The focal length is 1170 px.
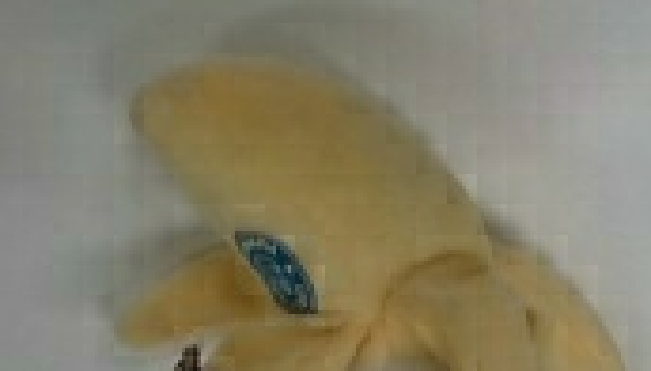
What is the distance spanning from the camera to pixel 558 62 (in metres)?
0.262

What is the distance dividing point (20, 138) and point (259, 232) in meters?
0.066

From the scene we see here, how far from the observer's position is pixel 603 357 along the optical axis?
9.91 inches

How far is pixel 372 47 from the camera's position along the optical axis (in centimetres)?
26.3

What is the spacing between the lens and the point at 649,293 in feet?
0.834

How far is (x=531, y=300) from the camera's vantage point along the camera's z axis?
0.250 meters

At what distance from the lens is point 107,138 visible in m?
0.262

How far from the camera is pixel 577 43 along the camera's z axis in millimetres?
262

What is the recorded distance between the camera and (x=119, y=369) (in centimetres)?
25.4

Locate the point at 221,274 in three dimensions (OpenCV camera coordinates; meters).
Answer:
(-0.022, 0.019, 0.244)

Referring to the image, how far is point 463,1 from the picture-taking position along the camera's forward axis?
0.264 meters

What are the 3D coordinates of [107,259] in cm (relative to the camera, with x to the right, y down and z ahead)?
(-4.8, 1.7, 25.8)

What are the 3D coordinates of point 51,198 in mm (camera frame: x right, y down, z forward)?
(-62, 3, 260)
